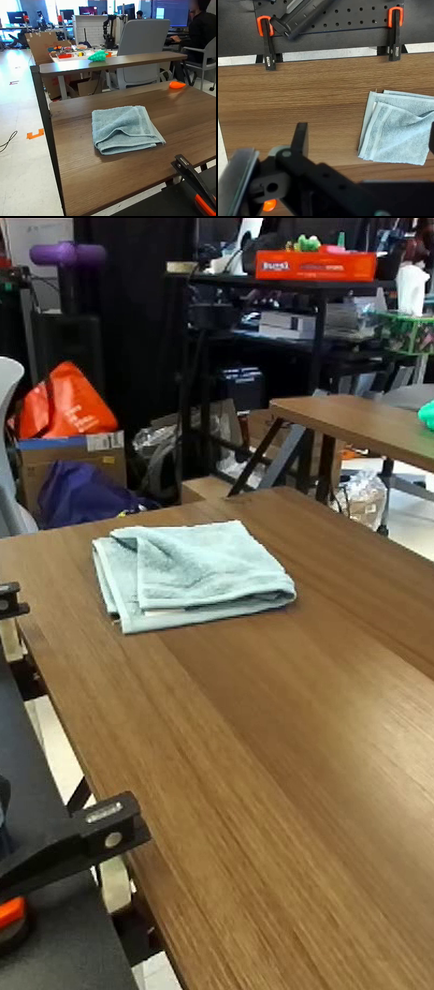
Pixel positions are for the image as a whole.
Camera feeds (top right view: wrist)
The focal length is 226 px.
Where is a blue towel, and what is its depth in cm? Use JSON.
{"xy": [400, 133], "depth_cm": 54.4}
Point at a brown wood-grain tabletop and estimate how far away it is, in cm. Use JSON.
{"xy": [283, 96], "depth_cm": 52.4}
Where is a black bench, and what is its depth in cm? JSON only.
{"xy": [332, 40], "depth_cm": 48.8}
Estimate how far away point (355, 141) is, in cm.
57.1
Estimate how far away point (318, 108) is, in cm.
53.8
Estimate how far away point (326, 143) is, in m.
0.569
